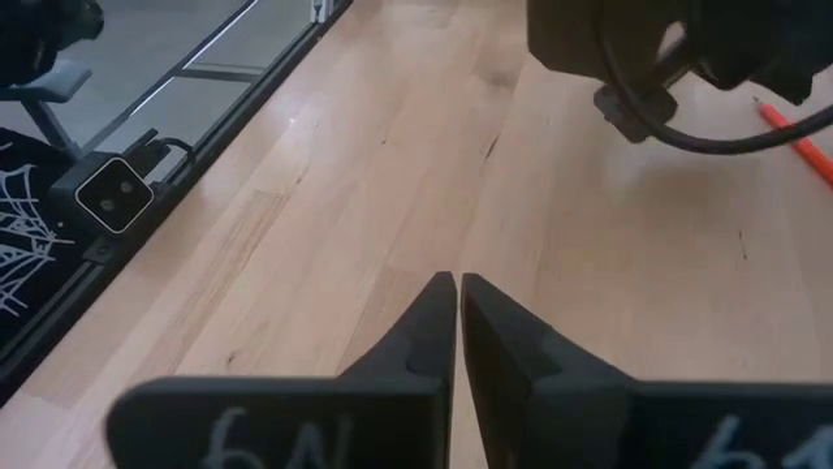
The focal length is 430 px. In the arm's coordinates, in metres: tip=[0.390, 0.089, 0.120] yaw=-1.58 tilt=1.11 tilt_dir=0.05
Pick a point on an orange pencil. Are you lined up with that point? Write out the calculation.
Orange pencil: pixel (805, 147)
Spot straight below the gripper: (470, 450)
Gap right in the image ≈ 0.241 m
Gap up in the image ≈ 0.176 m
Image right, in the arm's axes = (cos(yaw), sin(yaw)) = (cos(-1.58), sin(-1.58)) = (-0.009, -1.000)
Image up, in the arm's axes = (-sin(yaw), cos(yaw)) = (1.000, -0.009)
Move = gap right * image right + gap up * image up = 0.241 * (-0.009, -1.000) + 0.176 * (1.000, -0.009) = (0.174, -0.243) m
New position = tip + move = (0.390, 0.089) + (0.174, -0.243) = (0.564, -0.154) m
Distance to move = sqrt(0.174^2 + (-0.243)^2) = 0.299 m
Lined up (within 0.02 m)? 0.299 >= 0.02, so no
